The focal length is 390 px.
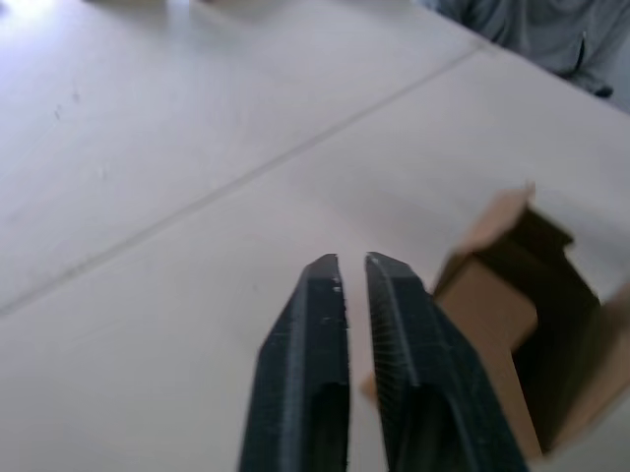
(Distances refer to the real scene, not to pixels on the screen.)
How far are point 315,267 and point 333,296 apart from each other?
0.49 inches

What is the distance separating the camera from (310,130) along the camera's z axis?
0.358m

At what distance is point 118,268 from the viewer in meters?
0.230

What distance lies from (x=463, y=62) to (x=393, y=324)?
0.547 m

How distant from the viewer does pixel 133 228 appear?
25.2 cm

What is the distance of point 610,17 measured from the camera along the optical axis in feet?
2.987

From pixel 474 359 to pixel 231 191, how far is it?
0.821 ft

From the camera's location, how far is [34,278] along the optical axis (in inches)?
8.37

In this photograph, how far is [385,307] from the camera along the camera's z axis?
0.072 m

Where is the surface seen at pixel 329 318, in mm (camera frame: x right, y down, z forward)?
(3, 15, 68)

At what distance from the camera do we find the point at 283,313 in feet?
0.237

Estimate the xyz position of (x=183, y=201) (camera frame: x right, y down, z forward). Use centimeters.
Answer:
(-9.3, -2.4, 27.6)

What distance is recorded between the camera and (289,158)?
0.327 m

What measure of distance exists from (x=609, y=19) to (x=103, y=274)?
120.3 cm

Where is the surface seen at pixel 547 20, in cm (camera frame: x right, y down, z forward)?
(55.7, -51.2, 91.0)

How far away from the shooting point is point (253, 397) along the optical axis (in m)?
0.062

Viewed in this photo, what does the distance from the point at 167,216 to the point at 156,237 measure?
0.019 metres
